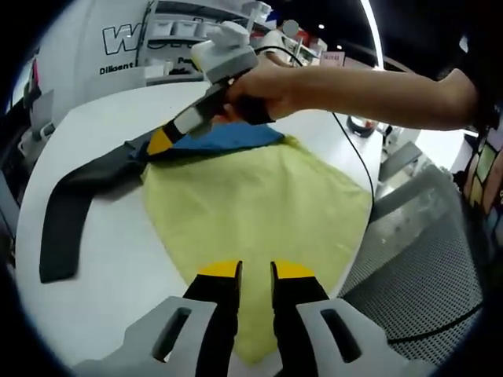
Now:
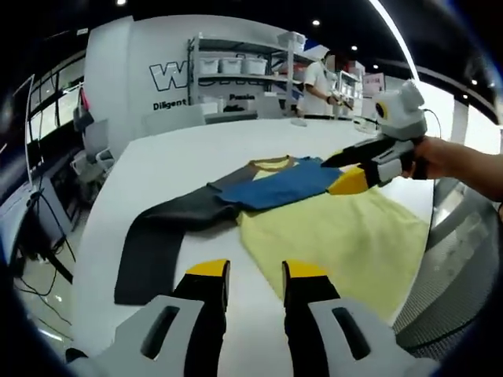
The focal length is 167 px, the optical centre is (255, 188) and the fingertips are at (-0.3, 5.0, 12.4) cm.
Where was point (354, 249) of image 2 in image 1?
[281, 216]
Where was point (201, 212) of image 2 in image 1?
[106, 172]
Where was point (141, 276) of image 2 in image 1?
[57, 249]
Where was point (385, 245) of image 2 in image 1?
[320, 214]
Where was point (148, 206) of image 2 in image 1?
[69, 171]
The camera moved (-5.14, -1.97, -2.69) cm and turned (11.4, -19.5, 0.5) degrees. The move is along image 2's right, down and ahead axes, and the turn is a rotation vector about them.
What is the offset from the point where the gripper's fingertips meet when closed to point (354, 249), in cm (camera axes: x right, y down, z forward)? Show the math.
Match in image 1: (281, 216)
Lens distortion: too large to triangulate
Depth ≈ 20.3 cm
Right of the camera ≈ 14.5 cm
Down from the camera ≈ 9.0 cm
From the fingertips = (right, down, depth) − fingertips = (14.5, 9.0, 20.3) − (-0.3, 5.0, 12.4) = (14.8, 4.0, 7.9) cm
If I closed now, would that point be between the fingertips? no
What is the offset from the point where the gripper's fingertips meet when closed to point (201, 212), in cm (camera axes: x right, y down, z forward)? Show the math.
Match in image 1: (106, 172)
Lens distortion: too large to triangulate
Depth ≈ 24.9 cm
Right of the camera ≈ -8.4 cm
Down from the camera ≈ 3.7 cm
From the fingertips = (right, down, depth) − fingertips = (-8.4, 3.7, 24.9) − (-0.3, 5.0, 12.4) = (-8.1, -1.3, 12.5) cm
If I closed now, would that point be between the fingertips? no
